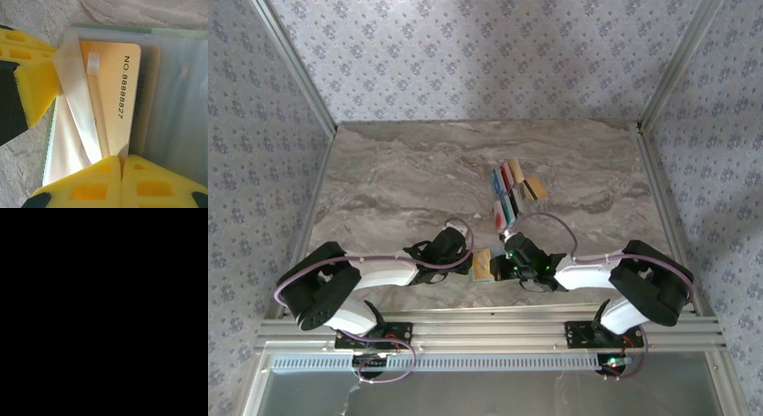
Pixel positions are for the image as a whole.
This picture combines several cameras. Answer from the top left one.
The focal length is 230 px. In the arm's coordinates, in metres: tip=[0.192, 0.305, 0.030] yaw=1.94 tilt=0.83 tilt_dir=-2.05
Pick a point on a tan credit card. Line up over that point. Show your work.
Tan credit card: at (115, 94)
Where the gripper would land: (140, 161)
Gap right in the image ≈ 0.002 m
Gap up in the image ≈ 0.030 m
Image right, in the arm's axes = (cos(yaw), sin(yaw)) = (cos(1.94), sin(1.94)) = (-0.361, 0.933)
Image up, in the arm's axes = (-sin(yaw), cos(yaw)) = (-0.933, -0.361)
Move = gap right · image right + gap up · image up = 0.002 · (-0.361, 0.933) + 0.030 · (-0.933, -0.361) = (-0.029, -0.009) m
New position = tip + move = (0.192, 0.305) + (-0.029, -0.009) = (0.163, 0.296) m
Length of the move = √((-0.029)² + (-0.009)²) = 0.030 m
Lined up before the move (within 0.02 m)? 0.030 ≥ 0.02, so no
